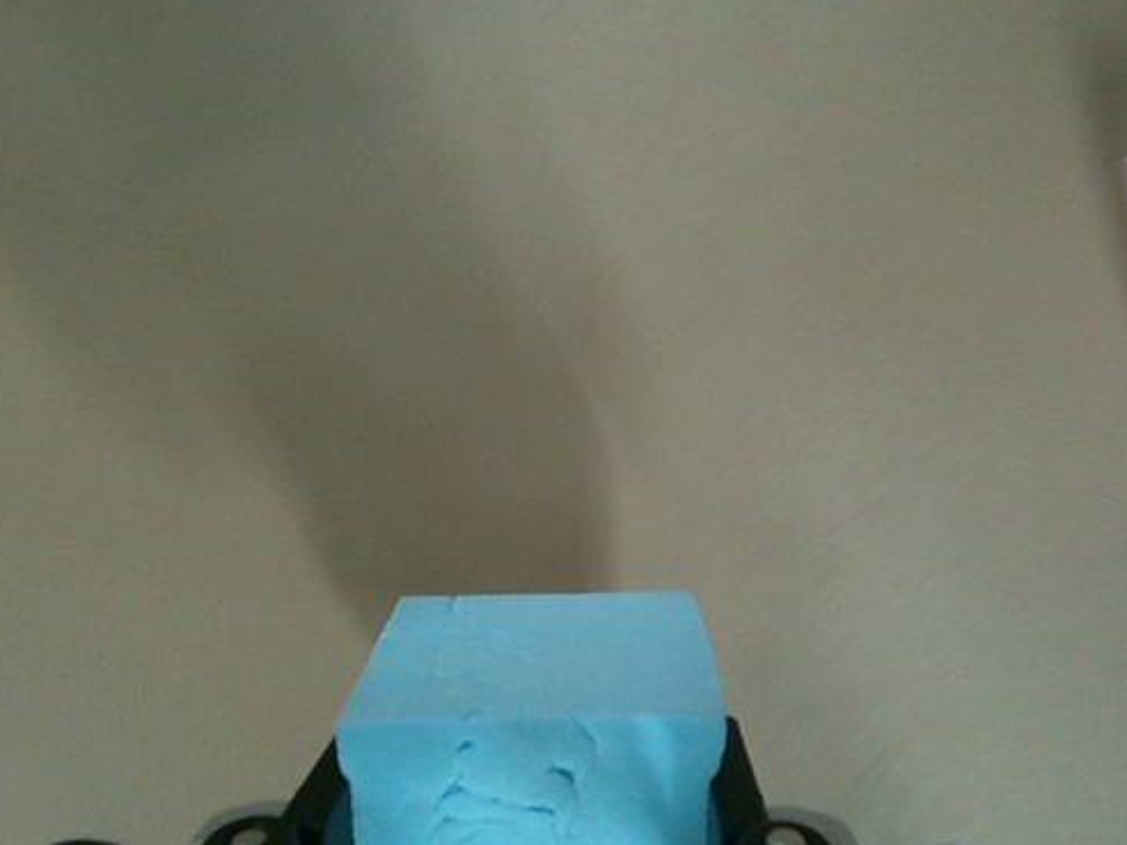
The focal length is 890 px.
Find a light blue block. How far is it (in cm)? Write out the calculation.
Pixel: (530, 738)
Edge pixels: (353, 794), (708, 794)
Apparent size = 708 − 353 = 355 px
Physical size ≈ 5.2 cm
Depth = focal length × physical size / apparent size = 890 × 5.2 / 355 = 13.0 cm
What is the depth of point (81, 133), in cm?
22.1
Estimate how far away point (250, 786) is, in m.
0.255
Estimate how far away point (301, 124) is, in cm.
21.9
